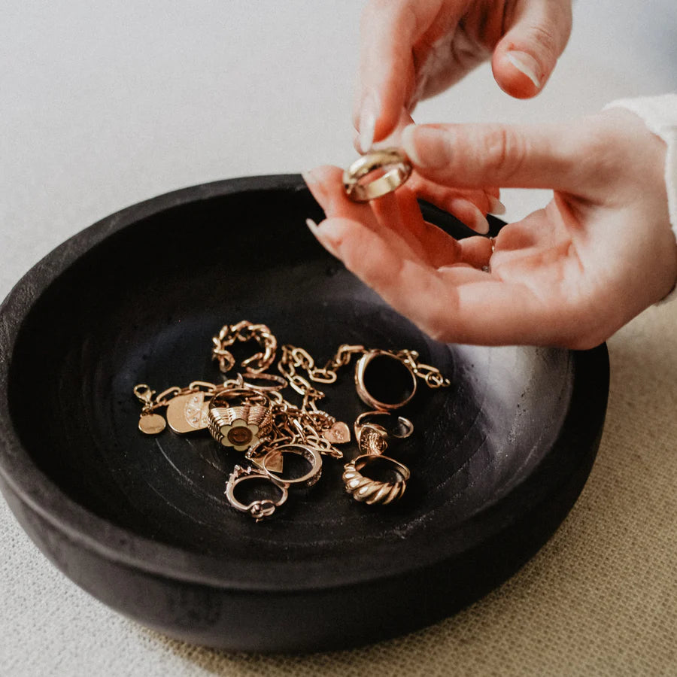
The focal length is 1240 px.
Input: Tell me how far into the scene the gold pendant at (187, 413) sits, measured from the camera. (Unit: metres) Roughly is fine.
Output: 0.41 metres
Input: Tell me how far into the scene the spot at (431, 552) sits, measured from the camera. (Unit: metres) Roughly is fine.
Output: 0.33 metres
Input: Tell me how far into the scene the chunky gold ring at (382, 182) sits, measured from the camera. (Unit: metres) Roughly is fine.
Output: 0.35 metres
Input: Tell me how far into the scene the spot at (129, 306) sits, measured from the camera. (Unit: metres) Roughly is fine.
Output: 0.44 metres
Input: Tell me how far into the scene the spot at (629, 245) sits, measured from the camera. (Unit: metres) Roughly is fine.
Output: 0.36 metres
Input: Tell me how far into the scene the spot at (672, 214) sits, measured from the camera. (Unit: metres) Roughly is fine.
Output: 0.36 metres
